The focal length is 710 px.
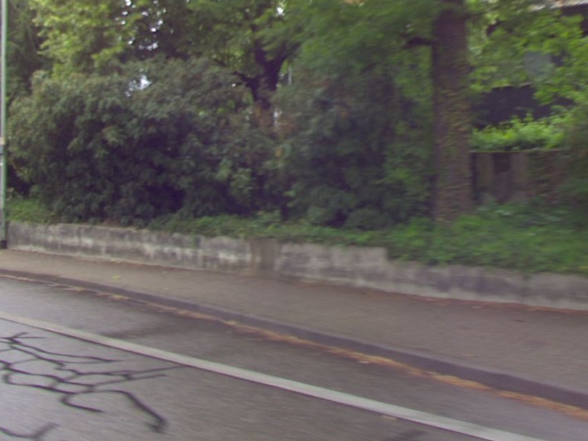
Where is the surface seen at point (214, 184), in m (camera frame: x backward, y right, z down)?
(-12.95, -1.46, -0.65)

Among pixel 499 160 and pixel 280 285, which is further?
pixel 499 160

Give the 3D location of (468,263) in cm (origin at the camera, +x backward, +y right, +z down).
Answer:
(-934, 225, 54)

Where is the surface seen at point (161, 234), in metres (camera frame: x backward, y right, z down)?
(-13.63, -2.55, 0.26)

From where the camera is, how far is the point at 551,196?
37.4ft

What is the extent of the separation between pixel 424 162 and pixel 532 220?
1.79m

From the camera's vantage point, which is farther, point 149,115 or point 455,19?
point 149,115

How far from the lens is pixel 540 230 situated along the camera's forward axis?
9.73 meters

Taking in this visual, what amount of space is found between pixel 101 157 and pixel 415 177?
7.35 m

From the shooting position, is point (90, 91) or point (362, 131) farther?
point (90, 91)

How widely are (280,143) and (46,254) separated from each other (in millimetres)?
6669

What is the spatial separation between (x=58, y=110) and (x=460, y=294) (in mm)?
8568

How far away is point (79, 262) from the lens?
580 inches

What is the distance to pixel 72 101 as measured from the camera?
13.9 metres

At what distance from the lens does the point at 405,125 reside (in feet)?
39.2

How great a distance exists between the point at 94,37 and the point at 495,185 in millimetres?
8949

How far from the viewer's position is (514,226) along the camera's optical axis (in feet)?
34.4

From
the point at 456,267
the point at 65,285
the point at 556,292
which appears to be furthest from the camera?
the point at 65,285

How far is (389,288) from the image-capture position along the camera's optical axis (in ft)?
33.0

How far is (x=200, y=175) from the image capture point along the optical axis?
14.2 m

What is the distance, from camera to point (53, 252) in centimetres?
1597

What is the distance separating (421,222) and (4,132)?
11.1 m

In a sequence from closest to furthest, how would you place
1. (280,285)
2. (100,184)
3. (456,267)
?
(456,267)
(280,285)
(100,184)
